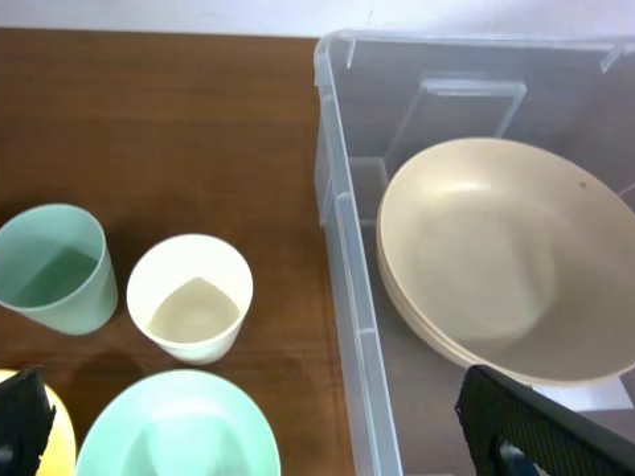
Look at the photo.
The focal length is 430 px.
If a vertical line through the gripper splits the frame and I delete the piece lacking the cup, is it the left or right piece that gets deleted?
1) right 2) left
1
Nudging the cup sideways with fingers on its left side in the camera's view: away from the gripper or toward the gripper?
1) away from the gripper 2) toward the gripper
2
Would cropping away the right half of this picture keep the mint green bowl seen at (x=183, y=427) in view?
1) no 2) yes
2
If you counted objects on each side of the photo's vertical midline, which side's count, left or right, would include the mint green bowl seen at (x=183, y=427)?
1) right 2) left
2
Pushing the container seen at (x=577, y=97) leftward: does that bring it nearer the image centre?
1) no 2) yes
2
